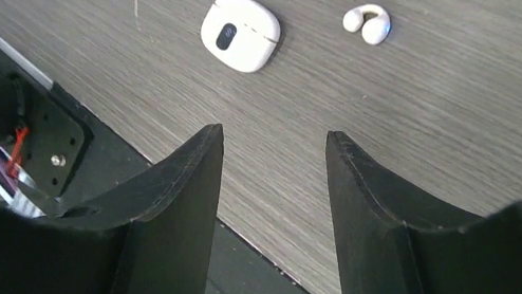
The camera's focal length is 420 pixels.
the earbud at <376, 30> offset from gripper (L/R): 0.058 metres right
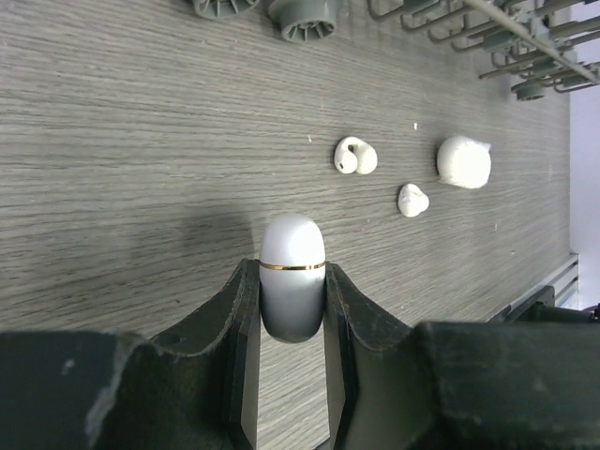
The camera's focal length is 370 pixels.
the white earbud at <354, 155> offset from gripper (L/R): 0.036 metres right
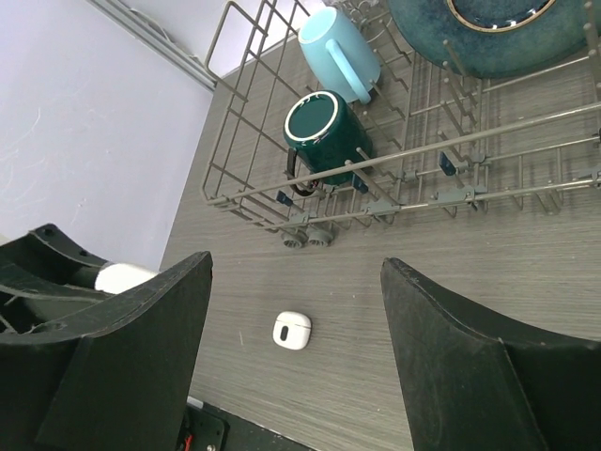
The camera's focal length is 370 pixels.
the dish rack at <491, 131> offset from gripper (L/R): 0.119 metres right
